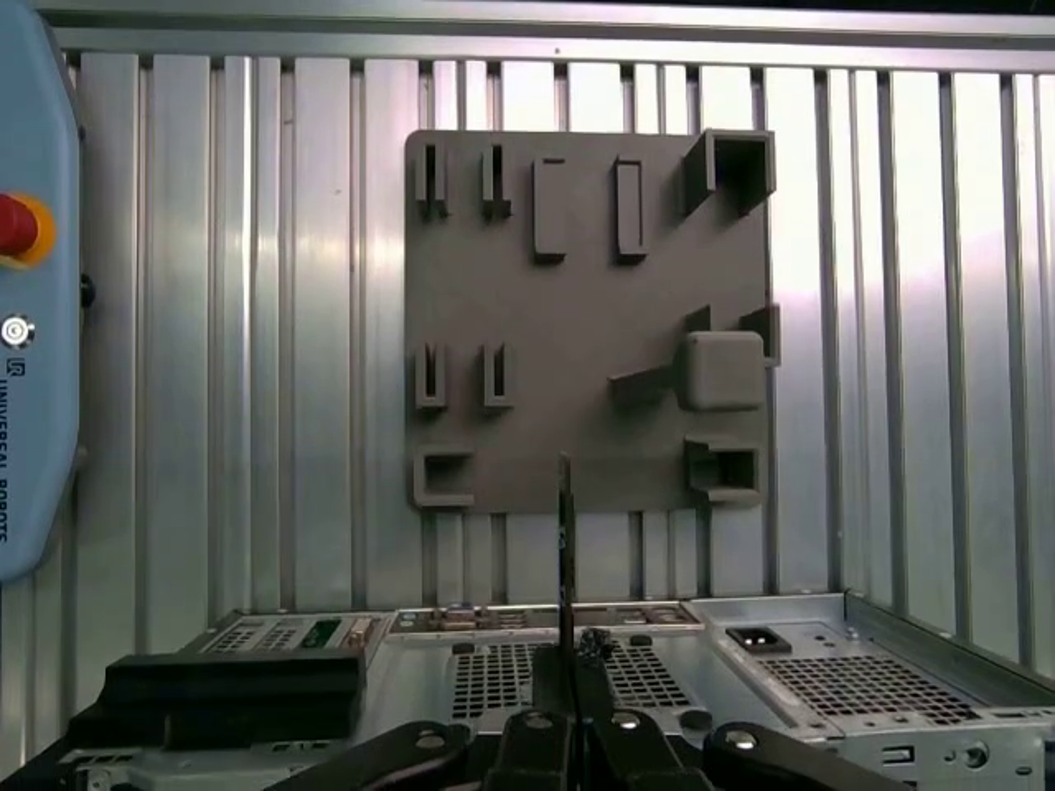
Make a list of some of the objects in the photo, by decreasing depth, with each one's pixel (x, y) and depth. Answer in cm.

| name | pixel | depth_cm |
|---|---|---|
| gray plastic fixture board | [599, 300] | 37.0 |
| black plastic part | [740, 163] | 36.7 |
| black plastic part | [630, 226] | 36.2 |
| black plastic part | [549, 183] | 36.1 |
| black plastic part | [716, 472] | 35.8 |
| black plastic part | [497, 361] | 35.6 |
| black plastic part | [431, 177] | 35.5 |
| black plastic part | [431, 363] | 35.5 |
| black plastic part | [497, 190] | 35.3 |
| black plastic part | [442, 477] | 34.5 |
| black plastic part | [764, 322] | 34.4 |
| black plastic part | [755, 640] | 33.4 |
| black plastic part | [650, 386] | 28.6 |
| black plastic part | [701, 720] | 21.7 |
| black plastic part | [170, 701] | 21.6 |
| black plastic part | [426, 753] | 10.3 |
| black plastic part | [534, 752] | 9.9 |

